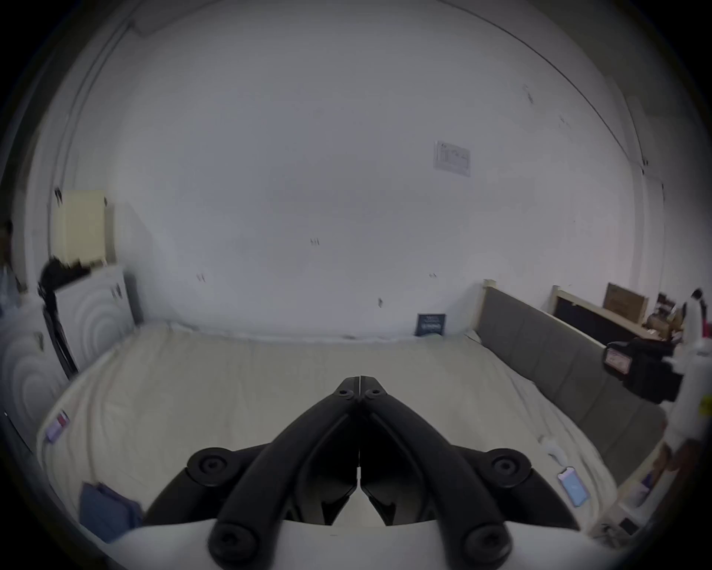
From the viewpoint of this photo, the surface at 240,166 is 82.0 centimeters away.
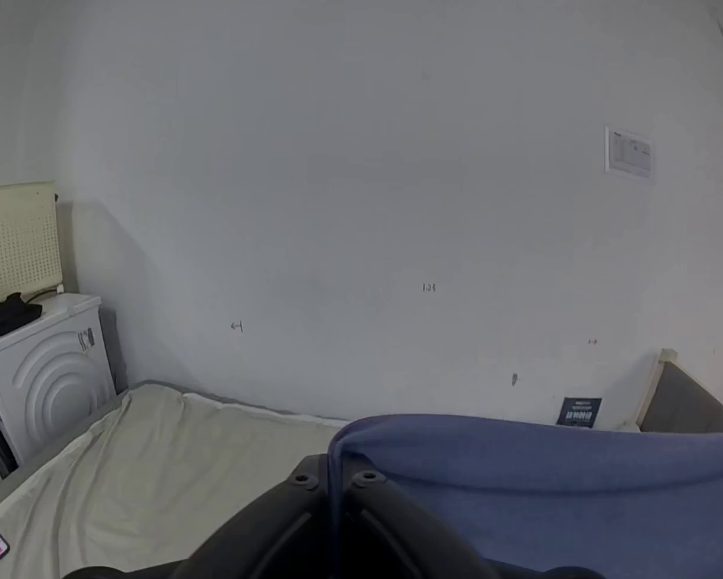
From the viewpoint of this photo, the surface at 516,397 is 106.7 centimeters away.
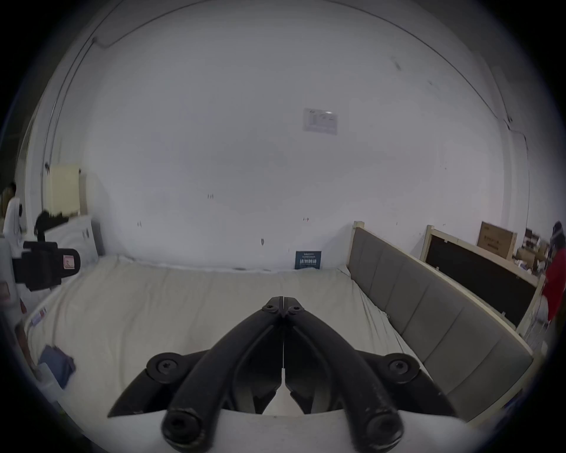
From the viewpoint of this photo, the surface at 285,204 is 102.4 centimeters away.
